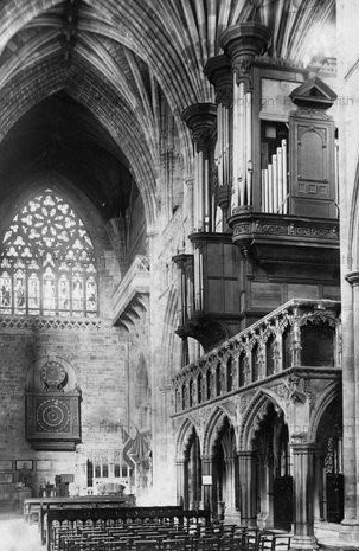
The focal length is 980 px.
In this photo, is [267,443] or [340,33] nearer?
[340,33]

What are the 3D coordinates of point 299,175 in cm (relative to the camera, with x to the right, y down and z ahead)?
(254, -211, 2074)

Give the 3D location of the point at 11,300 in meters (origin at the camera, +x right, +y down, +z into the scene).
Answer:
(-7.23, 1.07, 42.07)

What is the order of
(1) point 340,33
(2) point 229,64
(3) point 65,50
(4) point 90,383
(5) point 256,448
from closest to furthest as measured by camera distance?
(1) point 340,33, (5) point 256,448, (2) point 229,64, (3) point 65,50, (4) point 90,383

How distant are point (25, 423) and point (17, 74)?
1457 cm

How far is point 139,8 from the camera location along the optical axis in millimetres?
27985

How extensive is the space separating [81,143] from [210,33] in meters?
15.7

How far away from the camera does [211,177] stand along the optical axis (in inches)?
1010

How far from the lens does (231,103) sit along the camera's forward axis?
22769 mm

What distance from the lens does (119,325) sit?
137 ft

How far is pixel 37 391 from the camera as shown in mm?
40413

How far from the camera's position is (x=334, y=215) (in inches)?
825

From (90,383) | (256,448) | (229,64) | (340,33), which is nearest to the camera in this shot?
(340,33)

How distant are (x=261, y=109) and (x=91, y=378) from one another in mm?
21786

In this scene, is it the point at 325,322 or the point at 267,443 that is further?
the point at 267,443

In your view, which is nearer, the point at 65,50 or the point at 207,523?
the point at 207,523

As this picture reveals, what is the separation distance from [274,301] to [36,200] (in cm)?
2333

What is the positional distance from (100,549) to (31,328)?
2825 centimetres

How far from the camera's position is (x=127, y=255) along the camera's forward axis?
42892 mm

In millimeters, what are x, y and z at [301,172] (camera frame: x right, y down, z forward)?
(2592, -2190, 20770)

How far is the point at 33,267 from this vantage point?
42797 millimetres

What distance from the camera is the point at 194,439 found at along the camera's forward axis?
80.9ft

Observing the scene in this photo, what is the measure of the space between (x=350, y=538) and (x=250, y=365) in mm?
4915
